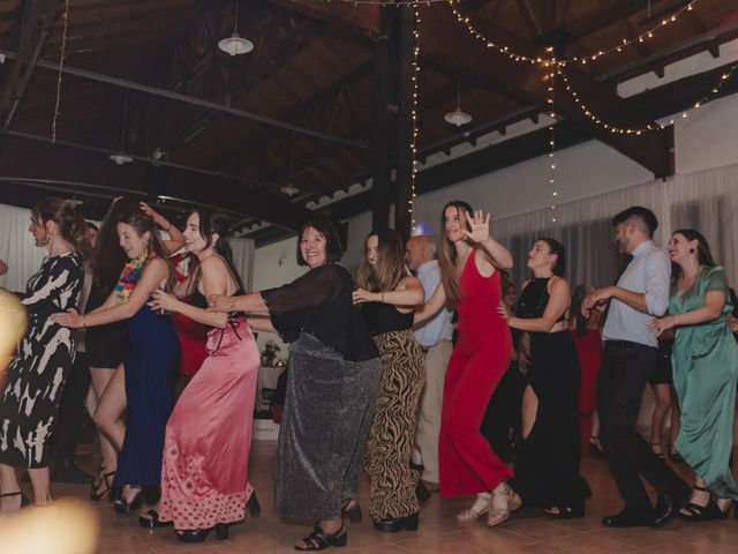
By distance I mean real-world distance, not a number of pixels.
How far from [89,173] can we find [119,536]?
28.5 feet

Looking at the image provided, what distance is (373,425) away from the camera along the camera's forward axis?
3.08 metres

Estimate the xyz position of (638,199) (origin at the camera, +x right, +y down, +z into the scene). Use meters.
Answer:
(3.15, -0.91, 7.97)

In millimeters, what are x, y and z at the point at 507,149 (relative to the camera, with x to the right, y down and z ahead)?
(1912, -1753, 9367)

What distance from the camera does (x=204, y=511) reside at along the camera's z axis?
2.70 m

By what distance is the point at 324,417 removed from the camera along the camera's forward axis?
265cm

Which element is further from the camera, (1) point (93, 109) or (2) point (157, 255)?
(1) point (93, 109)

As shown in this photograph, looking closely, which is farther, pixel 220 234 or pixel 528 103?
pixel 528 103

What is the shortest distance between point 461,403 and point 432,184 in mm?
8005

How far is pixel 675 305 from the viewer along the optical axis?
3543 mm

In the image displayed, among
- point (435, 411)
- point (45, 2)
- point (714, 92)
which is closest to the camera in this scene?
point (435, 411)

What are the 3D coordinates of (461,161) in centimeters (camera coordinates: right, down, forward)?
(140, -175, 1027)

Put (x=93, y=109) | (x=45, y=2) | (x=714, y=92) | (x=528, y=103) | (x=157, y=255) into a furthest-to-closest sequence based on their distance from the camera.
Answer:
1. (x=93, y=109)
2. (x=528, y=103)
3. (x=714, y=92)
4. (x=45, y=2)
5. (x=157, y=255)

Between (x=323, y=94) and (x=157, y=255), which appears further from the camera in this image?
(x=323, y=94)

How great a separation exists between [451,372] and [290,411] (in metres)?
0.94

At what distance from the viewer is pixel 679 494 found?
3.20 m

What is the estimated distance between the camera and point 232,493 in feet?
9.20

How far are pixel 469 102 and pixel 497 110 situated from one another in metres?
0.39

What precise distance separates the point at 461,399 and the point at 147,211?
5.72 ft

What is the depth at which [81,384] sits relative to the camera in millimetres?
4332

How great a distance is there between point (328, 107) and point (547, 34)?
3.66 m

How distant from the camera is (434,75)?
28.3ft

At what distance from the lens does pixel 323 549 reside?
2.65 metres
